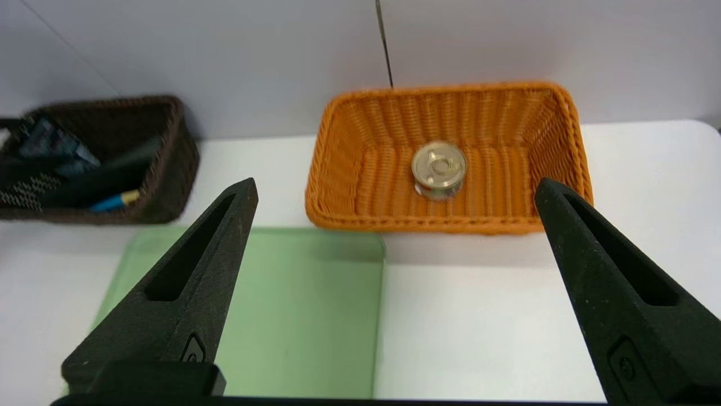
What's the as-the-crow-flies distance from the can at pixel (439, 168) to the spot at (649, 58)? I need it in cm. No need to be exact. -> ~26 cm
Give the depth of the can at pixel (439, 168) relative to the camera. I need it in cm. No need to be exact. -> ~45 cm
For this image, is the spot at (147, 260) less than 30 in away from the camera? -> Yes
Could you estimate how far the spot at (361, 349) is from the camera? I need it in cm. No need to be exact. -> ~40 cm
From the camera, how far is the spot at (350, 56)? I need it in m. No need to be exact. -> ~0.44 m
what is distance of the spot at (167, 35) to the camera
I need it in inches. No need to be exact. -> ~17 in
